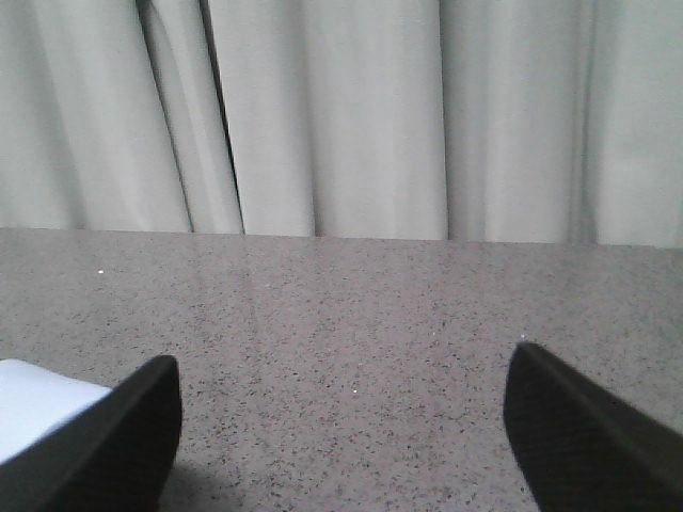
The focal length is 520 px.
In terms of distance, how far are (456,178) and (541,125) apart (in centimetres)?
11.0

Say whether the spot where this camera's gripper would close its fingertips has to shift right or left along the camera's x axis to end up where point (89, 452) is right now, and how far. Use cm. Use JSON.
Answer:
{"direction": "left", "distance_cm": 3.9}

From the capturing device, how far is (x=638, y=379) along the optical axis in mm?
384

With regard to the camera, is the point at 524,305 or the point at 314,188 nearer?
the point at 524,305

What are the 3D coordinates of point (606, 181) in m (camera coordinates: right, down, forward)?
(0.289, -0.070, 0.583)

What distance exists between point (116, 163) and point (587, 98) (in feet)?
1.897

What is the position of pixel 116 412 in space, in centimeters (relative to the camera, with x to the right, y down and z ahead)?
(-3.8, 2.8, 8.9)

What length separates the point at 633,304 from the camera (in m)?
0.477

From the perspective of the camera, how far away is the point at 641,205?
0.576 meters

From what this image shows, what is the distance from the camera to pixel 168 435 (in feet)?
0.350

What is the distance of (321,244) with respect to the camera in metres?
0.643

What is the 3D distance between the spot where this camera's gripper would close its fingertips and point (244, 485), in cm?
23.6

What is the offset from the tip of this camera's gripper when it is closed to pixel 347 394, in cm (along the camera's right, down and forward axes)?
(0.1, 7.8, 26.9)

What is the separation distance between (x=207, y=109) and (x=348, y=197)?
201 millimetres

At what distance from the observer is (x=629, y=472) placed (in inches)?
2.90

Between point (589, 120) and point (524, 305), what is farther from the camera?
point (589, 120)

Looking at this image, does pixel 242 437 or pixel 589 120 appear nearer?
pixel 242 437

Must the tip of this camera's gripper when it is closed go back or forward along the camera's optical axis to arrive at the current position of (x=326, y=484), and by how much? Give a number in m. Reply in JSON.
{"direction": "forward", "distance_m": 0.195}

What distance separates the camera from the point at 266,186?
653mm

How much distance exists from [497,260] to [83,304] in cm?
43.7

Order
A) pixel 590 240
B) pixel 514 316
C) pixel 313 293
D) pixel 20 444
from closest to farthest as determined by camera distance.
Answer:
pixel 20 444 < pixel 514 316 < pixel 313 293 < pixel 590 240

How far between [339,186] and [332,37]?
174 millimetres

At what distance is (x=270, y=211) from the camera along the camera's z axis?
667 mm

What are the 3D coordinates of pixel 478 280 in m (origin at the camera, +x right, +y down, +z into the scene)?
(0.136, 0.036, 0.537)

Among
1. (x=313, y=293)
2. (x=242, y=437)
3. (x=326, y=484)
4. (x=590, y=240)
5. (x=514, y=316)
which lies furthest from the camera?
(x=590, y=240)

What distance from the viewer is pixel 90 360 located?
1.455 ft

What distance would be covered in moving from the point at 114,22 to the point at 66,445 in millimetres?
650
